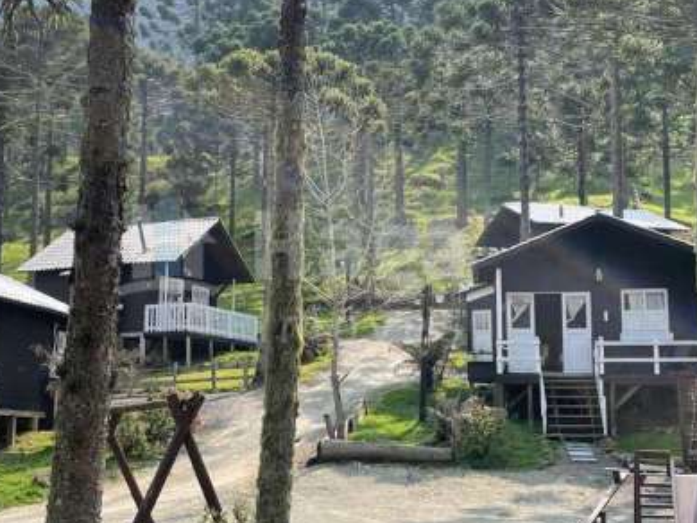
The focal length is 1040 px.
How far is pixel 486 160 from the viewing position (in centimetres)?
7471

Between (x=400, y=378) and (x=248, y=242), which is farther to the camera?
(x=248, y=242)

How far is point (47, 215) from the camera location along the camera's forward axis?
204 ft

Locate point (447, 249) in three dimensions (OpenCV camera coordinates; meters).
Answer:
(5.60, -0.66, 59.80)

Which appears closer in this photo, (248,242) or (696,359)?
(696,359)

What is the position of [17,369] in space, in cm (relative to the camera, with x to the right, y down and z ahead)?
(-1046, 342, 3226)

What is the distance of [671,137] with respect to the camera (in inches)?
2563

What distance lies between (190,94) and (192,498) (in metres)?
40.3

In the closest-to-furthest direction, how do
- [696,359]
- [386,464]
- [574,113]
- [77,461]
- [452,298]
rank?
1. [77,461]
2. [386,464]
3. [696,359]
4. [452,298]
5. [574,113]

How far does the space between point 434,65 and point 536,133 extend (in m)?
8.34

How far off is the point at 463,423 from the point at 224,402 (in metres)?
11.1

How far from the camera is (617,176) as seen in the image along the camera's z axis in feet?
134

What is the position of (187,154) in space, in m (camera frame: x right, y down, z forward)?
(-11.05, -7.30, 70.85)

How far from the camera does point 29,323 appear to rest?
33.6 metres

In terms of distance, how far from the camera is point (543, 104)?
65358mm

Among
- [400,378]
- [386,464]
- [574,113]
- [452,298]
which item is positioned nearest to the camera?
[386,464]

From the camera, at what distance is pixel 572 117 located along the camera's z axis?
58591 millimetres

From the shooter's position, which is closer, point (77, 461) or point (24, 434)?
point (77, 461)

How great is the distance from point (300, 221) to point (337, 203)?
39.8 meters

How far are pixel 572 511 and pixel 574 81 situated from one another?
4842cm

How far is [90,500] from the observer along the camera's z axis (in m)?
7.38

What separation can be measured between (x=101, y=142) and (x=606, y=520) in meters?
13.2

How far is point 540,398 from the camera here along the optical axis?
98.5 ft
